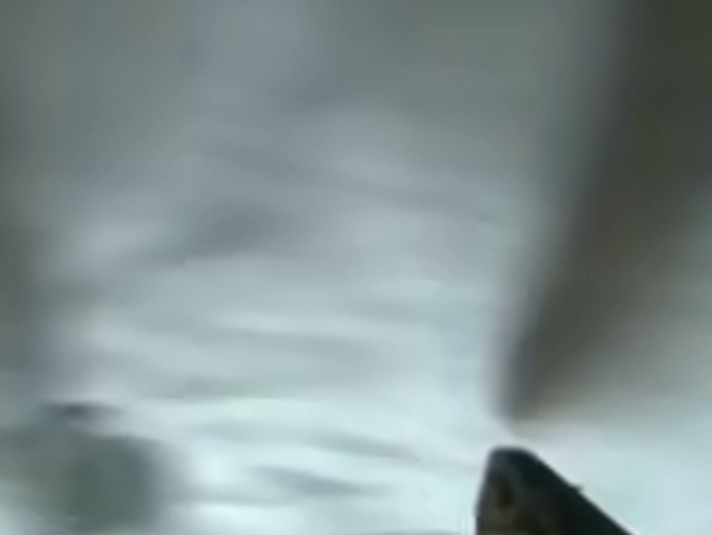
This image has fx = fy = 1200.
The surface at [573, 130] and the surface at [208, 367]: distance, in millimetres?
53 millimetres

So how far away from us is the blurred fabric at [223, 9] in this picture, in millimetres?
119 millimetres

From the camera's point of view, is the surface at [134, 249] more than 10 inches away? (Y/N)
N

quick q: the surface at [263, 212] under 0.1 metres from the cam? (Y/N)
N

